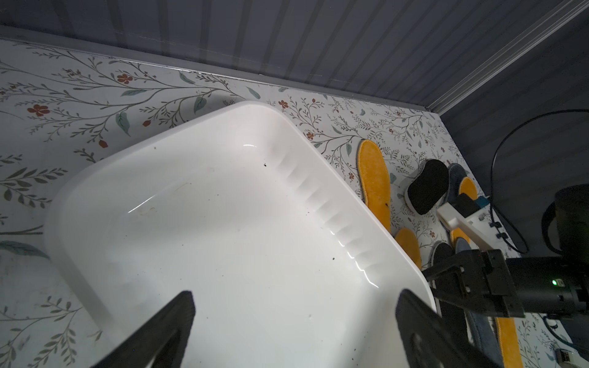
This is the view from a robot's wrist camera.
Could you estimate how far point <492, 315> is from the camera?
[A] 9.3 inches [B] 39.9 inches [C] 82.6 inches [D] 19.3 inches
[A] 9.3 inches
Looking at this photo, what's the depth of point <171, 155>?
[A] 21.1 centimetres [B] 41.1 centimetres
[A] 21.1 centimetres
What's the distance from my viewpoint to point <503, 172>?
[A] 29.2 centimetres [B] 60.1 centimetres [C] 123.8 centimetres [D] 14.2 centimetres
[B] 60.1 centimetres
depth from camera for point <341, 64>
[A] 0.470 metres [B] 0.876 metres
[A] 0.470 metres
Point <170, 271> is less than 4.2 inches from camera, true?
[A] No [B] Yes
[A] No
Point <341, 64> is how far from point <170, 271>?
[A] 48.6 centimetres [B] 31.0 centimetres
[A] 48.6 centimetres
